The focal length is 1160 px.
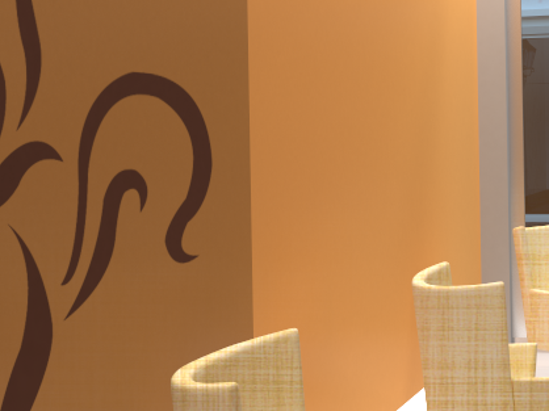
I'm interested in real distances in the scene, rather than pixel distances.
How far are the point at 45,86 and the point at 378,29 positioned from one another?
2997mm

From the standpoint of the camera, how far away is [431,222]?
6778mm

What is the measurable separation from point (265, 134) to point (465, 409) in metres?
1.26

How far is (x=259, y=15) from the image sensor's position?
4376 mm

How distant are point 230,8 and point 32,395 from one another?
5.44 ft

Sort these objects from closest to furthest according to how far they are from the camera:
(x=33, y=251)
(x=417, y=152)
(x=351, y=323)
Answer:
(x=33, y=251) < (x=351, y=323) < (x=417, y=152)

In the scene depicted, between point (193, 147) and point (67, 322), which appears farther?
point (193, 147)

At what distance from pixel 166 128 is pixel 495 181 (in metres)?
4.68

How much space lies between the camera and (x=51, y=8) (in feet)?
10.2

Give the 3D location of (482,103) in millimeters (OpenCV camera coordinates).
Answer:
(1445, -710, 7987)

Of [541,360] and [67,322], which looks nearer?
[67,322]

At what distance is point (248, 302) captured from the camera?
4.30 m

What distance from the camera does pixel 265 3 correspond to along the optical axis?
175 inches

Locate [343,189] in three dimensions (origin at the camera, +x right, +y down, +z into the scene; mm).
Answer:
(313, -72, 5291)

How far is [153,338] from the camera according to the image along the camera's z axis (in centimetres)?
363

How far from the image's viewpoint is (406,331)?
6272mm

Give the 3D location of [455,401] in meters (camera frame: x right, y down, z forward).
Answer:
(0.64, 0.70, 4.16)

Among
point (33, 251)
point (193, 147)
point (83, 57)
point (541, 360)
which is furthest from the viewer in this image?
point (541, 360)

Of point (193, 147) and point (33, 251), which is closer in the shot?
point (33, 251)

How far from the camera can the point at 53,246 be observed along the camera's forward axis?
312 cm

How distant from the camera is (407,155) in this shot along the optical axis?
630cm

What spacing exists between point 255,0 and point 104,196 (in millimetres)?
1291

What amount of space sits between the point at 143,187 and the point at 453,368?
1.33m
